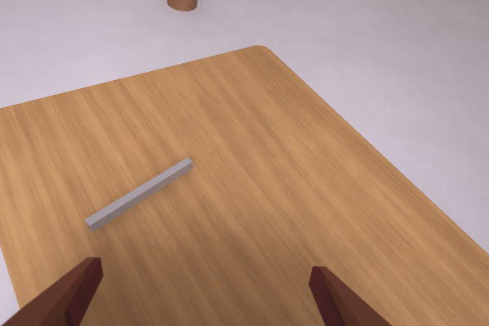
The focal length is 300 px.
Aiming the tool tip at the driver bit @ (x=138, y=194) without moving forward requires 1.4 inches left and 0.6 inches up.
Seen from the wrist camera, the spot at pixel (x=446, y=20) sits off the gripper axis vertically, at 4.3 inches up.
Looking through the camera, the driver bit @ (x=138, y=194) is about 5.9 inches away.
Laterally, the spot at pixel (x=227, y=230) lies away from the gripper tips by 0.4 inches right.
